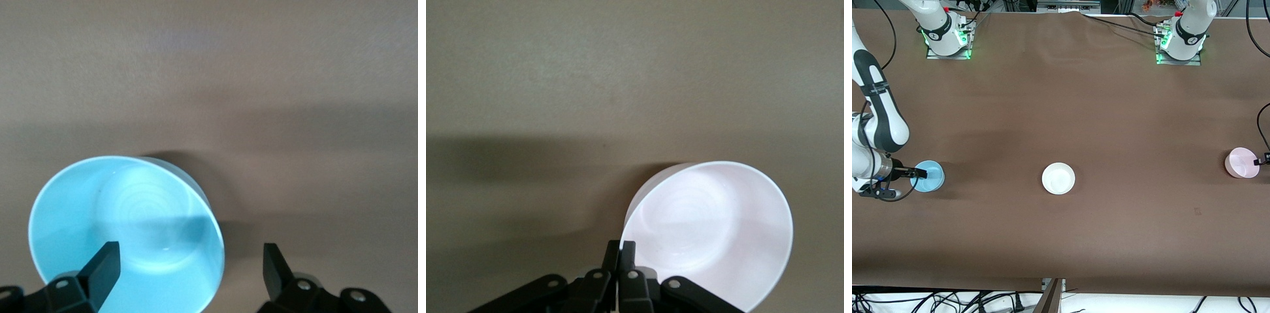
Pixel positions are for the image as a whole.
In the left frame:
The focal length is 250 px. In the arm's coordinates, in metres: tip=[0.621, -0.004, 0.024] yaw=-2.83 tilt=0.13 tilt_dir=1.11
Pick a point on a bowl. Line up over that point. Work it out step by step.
Bowl: pixel (127, 225)
Spot straight below the gripper: (198, 232)
Offset right in the image ≈ -0.053 m
Offset up in the image ≈ 0.004 m
Image right, in the arm's axes = (cos(yaw), sin(yaw)) = (cos(-2.83), sin(-2.83)) = (-0.952, -0.307)
Image up, in the arm's axes = (-sin(yaw), cos(yaw)) = (0.307, -0.952)
Move = offset right × image right + offset up × image up = -0.053 × (-0.952, -0.307) + 0.004 × (0.307, -0.952) = (0.052, 0.012) m
Goal = tip + move = (0.621, -0.004) + (0.052, 0.012) = (0.673, 0.008) m
Length of the move = √(0.052² + 0.012²) = 0.053 m
Lined up to begin with (within 0.02 m)? 0.053 ≥ 0.02, so no
